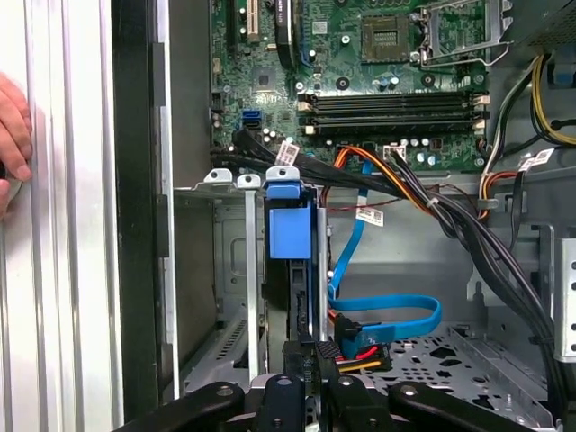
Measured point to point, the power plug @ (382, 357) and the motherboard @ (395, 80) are 23.6 centimeters apart.
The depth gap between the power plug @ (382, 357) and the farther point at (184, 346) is 4.7 centimeters.
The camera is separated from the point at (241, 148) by 29.0 centimeters.
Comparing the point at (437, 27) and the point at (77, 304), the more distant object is the point at (77, 304).
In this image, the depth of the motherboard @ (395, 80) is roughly 31.2 centimeters.
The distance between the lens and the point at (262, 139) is 32.4 centimeters.
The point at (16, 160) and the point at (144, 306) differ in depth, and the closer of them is the point at (144, 306).
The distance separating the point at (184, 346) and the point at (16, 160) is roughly 27.1 centimeters.
